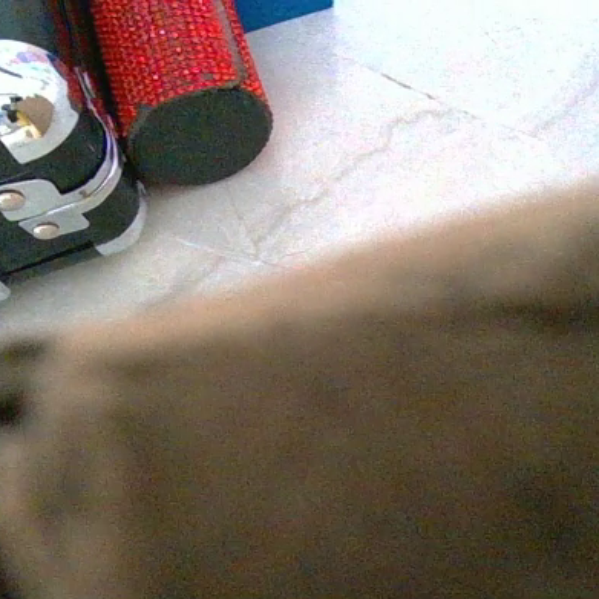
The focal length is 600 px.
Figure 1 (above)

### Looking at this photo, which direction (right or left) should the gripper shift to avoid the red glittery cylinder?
right

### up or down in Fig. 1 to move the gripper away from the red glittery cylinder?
down

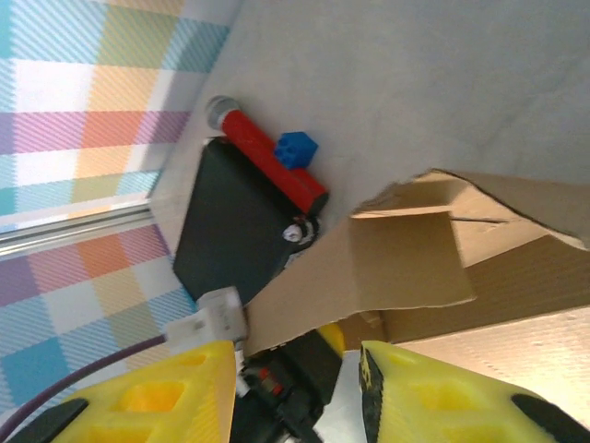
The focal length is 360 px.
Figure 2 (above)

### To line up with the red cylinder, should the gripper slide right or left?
left

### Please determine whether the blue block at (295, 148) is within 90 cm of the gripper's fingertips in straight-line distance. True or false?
true

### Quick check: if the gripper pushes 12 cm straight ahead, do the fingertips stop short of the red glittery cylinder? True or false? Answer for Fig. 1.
false

